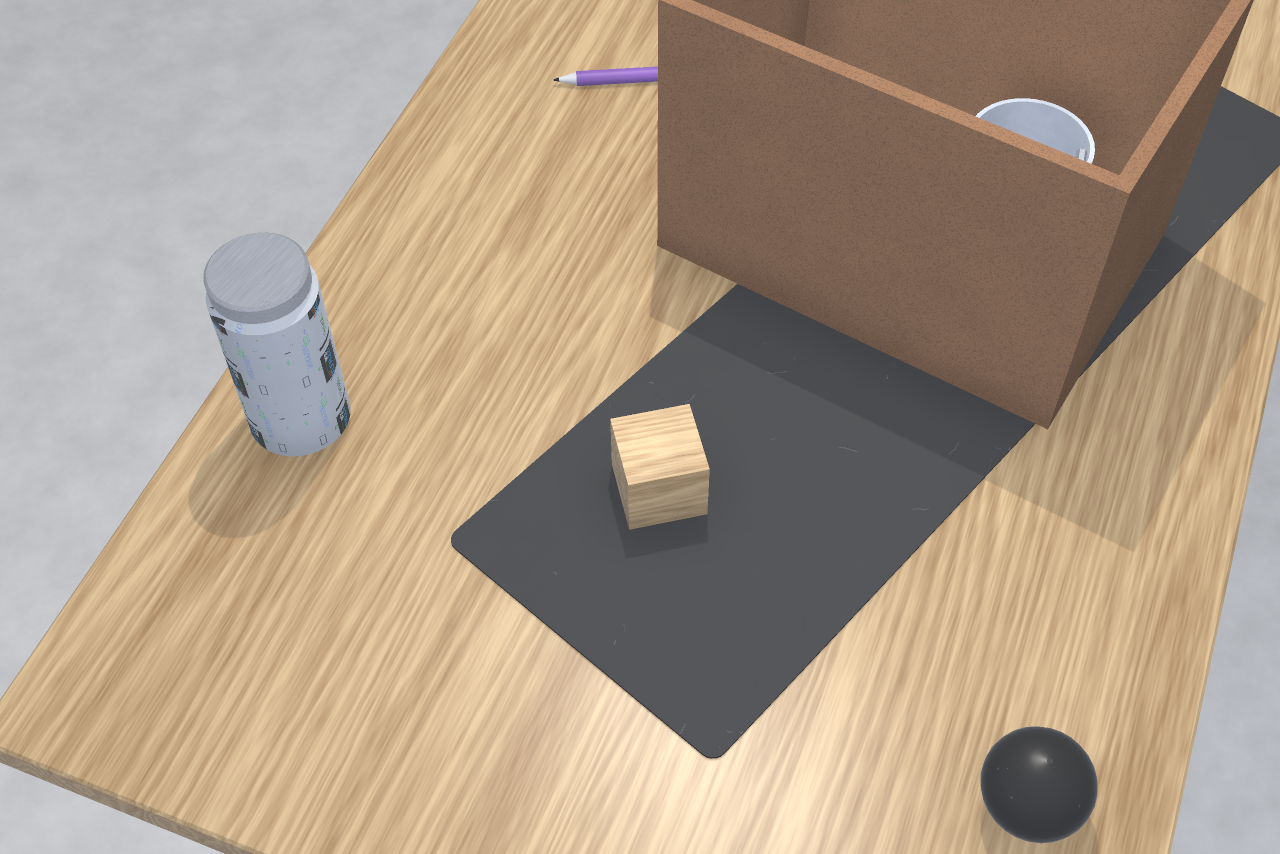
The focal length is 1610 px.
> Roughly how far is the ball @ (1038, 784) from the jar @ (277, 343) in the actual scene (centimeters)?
Roughly 49.3 cm in a straight line.
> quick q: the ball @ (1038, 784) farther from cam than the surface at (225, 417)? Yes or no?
No.
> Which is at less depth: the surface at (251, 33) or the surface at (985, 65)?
That's the surface at (985, 65).
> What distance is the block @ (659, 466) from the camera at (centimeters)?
About 97.1 cm from the camera.
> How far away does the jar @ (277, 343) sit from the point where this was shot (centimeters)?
The depth is 94.1 cm.
